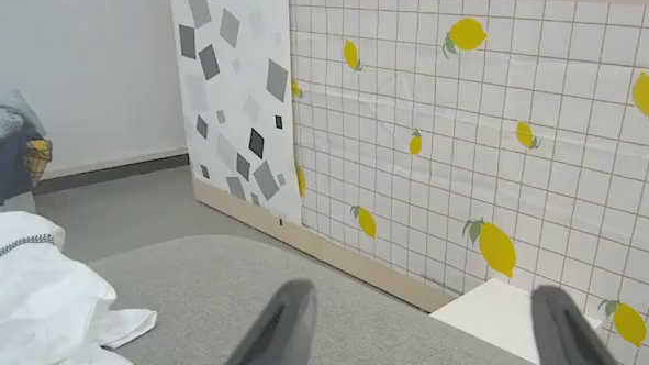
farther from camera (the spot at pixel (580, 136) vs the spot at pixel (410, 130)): spot at pixel (410, 130)
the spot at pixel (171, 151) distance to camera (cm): 213
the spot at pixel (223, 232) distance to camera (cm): 156
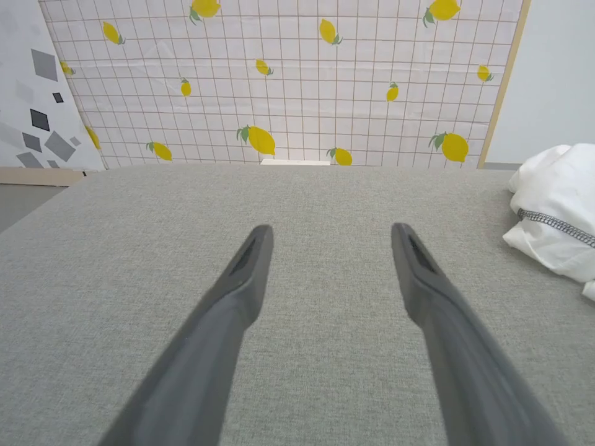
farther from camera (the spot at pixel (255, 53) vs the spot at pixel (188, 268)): spot at pixel (255, 53)
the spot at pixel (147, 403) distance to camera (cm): 5
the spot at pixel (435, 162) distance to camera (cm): 91
